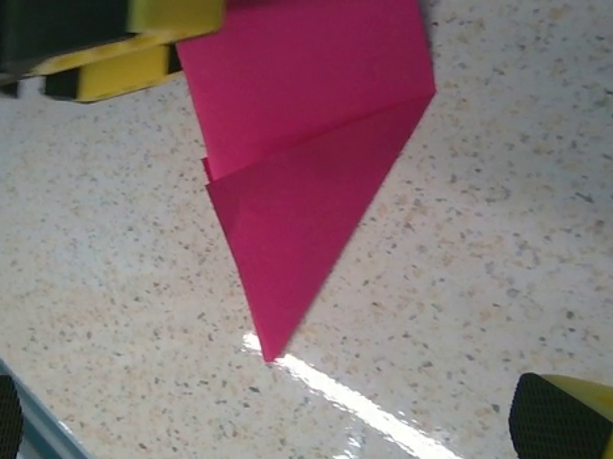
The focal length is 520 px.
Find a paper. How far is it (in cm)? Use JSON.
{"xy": [313, 84], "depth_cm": 20.0}
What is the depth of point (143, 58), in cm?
22.5
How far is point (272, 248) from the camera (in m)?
0.215
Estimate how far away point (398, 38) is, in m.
0.196
